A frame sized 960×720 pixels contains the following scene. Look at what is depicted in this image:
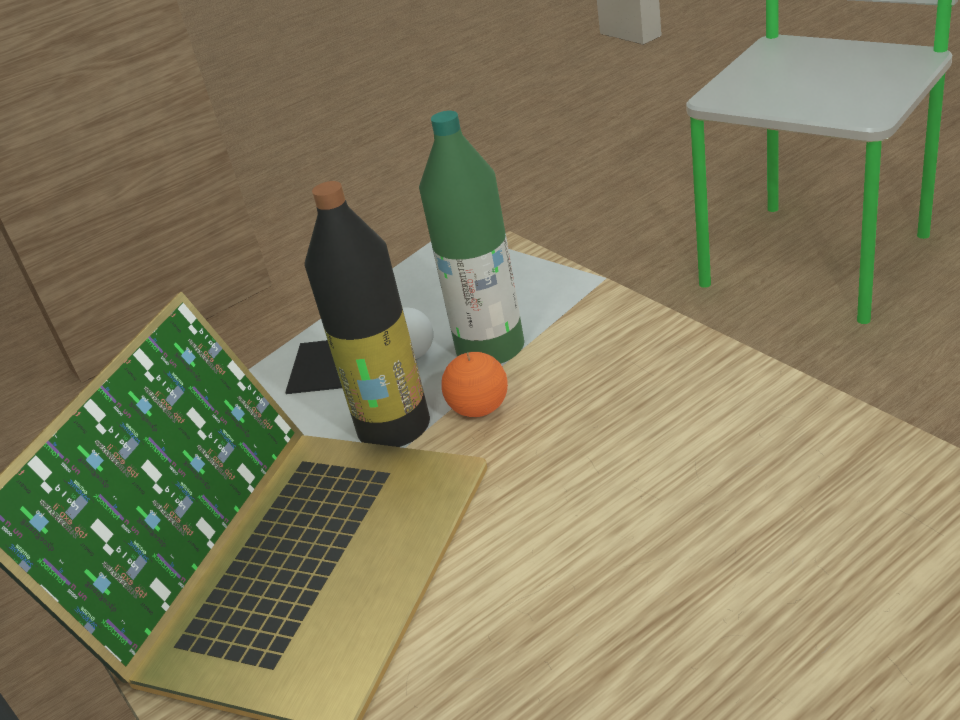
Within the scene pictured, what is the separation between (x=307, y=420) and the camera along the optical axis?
4.177 feet

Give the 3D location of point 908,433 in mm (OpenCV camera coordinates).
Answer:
(440, 76, 1086)

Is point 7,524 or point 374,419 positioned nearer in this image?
point 7,524

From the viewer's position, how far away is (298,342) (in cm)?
141.4

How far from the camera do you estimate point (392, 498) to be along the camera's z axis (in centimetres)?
112.0

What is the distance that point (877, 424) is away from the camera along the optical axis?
110.4 cm

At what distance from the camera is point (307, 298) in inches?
109.12

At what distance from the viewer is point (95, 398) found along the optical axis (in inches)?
40.86

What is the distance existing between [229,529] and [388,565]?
0.625 ft

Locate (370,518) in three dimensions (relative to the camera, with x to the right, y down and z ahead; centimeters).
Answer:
(-11.4, 16.5, 110.1)

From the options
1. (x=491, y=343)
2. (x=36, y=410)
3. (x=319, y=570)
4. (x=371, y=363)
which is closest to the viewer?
(x=319, y=570)

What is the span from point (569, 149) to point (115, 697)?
2065mm

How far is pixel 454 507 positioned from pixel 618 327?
14.11 inches

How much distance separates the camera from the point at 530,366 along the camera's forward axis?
1285 millimetres

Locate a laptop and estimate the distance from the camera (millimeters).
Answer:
(225, 533), 1111 millimeters

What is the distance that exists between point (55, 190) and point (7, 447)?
0.607m

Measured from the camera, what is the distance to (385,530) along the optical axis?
1.083 meters

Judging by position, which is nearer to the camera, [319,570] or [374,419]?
[319,570]
